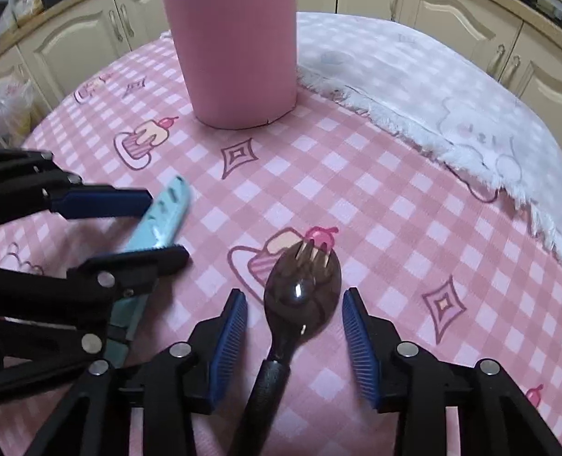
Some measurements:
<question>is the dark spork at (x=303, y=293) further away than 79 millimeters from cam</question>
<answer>Yes.</answer>
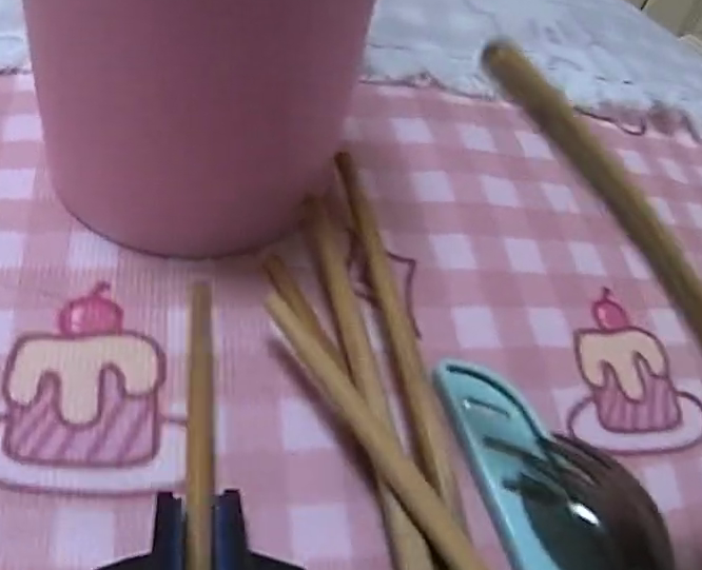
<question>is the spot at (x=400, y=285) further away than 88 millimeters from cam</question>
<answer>Yes.</answer>
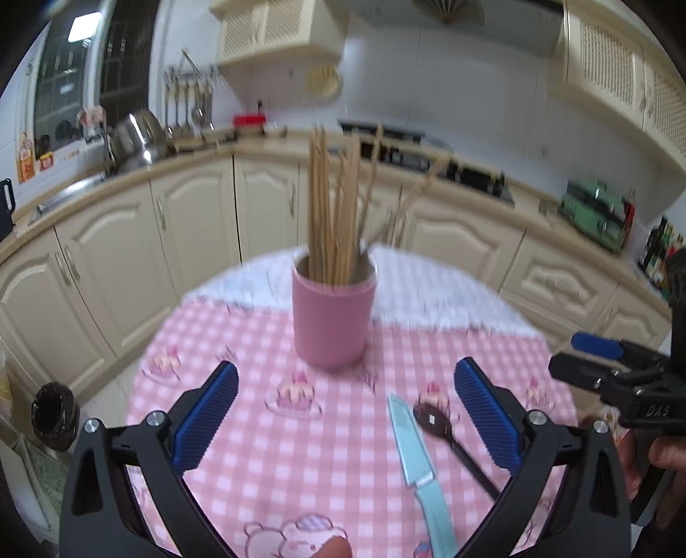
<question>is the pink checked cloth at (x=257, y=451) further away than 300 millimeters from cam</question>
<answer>No.</answer>
